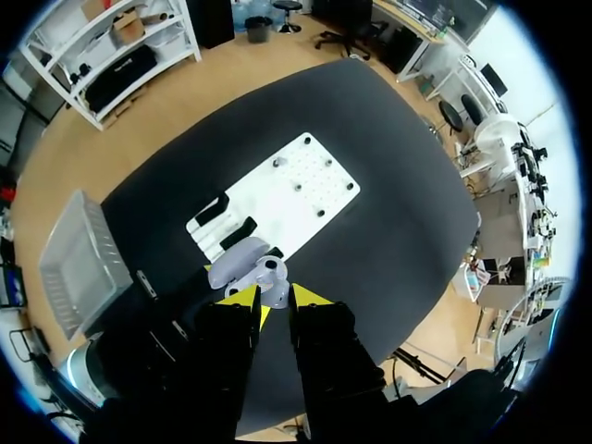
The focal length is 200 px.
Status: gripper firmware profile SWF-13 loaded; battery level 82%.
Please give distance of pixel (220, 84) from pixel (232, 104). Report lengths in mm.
1243
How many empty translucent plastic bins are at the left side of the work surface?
One bin.
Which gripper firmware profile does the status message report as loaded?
Profile SWF-13.
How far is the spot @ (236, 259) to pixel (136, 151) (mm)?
1538
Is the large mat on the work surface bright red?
No, it is dark grey.
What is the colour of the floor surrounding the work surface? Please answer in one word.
Tan
